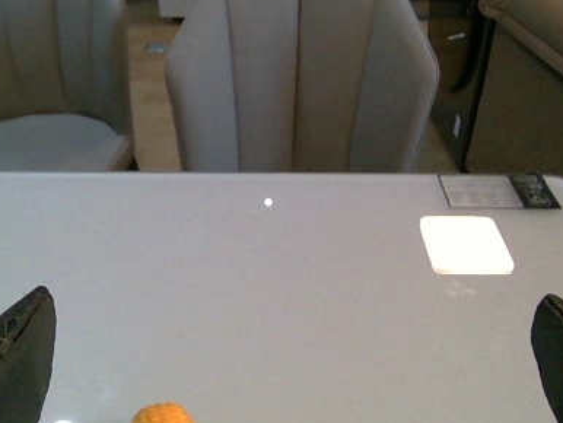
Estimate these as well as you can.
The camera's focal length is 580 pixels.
[request] Where along the depth axis is point 44,295, counting from the camera?
(a) 2.7 in (b) 3.8 in
[reply] (b)
[request] What's the depth of point 283,32 in this frame?
(a) 40.3 in (b) 8.7 in (c) 18.7 in (d) 86.9 in
[reply] (a)
[request] Estimate the camera's range to point 102,78.
(a) 25.4 in (b) 222.9 in (c) 108.0 in (d) 52.4 in
[reply] (d)
[request] How far off is point 432,417 from whoever took this picture?
(a) 19.6 in (b) 33.9 in
[reply] (a)
[request] am i right that point 282,72 is further from camera than point 117,91
(a) Yes (b) No
[reply] (b)
[request] Is point 358,145 less than 25 in out from the lens?
(a) Yes (b) No
[reply] (b)
[request] Say how far point 117,91 is from point 282,72.
(a) 40.5 in (b) 19.3 in
[reply] (b)
